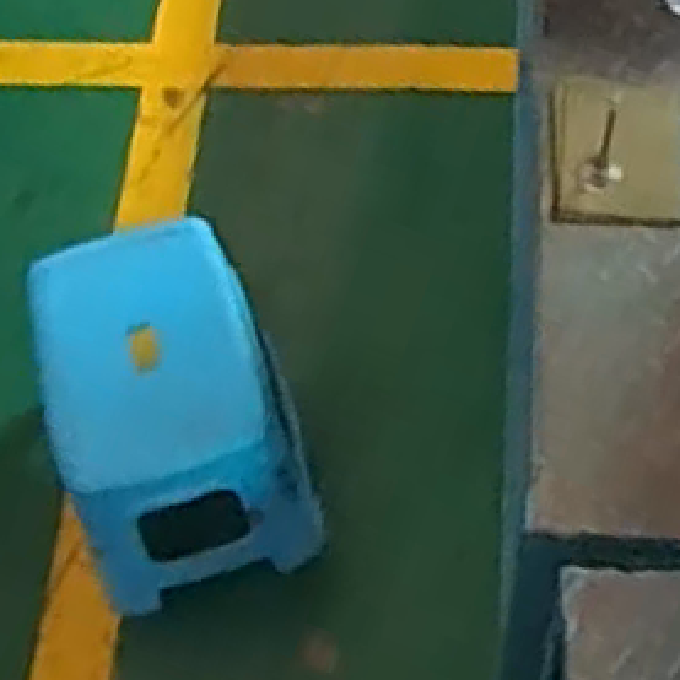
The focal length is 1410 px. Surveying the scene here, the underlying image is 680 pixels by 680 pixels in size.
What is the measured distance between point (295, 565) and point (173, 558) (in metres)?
0.16

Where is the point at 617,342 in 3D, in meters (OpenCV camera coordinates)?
(0.212, 0.002, 1.076)

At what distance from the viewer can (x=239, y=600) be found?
168.4 cm

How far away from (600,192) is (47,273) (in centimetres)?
67.2

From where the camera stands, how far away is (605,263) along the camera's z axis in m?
1.11

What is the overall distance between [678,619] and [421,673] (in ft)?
2.24

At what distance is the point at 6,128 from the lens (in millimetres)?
1935

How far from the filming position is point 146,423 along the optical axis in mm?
1517

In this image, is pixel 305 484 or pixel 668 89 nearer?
pixel 668 89

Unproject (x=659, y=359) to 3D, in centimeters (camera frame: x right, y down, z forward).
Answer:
(24.2, 1.5, 106.8)

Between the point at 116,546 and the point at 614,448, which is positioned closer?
the point at 614,448

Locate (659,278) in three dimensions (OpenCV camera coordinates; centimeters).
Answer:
(25.1, -4.8, 110.6)

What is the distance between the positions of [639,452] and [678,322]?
120mm

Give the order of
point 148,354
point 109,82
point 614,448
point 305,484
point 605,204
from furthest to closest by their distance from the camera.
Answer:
point 109,82
point 305,484
point 148,354
point 605,204
point 614,448

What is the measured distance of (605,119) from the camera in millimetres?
1140

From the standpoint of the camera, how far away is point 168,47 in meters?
2.08

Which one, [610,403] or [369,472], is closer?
[610,403]

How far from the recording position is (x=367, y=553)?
1688 mm

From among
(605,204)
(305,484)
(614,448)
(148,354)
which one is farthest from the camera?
(305,484)

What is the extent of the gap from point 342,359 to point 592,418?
2.863 ft

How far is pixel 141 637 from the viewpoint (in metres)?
1.67

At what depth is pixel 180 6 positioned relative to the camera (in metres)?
2.12

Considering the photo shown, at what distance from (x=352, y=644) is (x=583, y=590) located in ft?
2.31
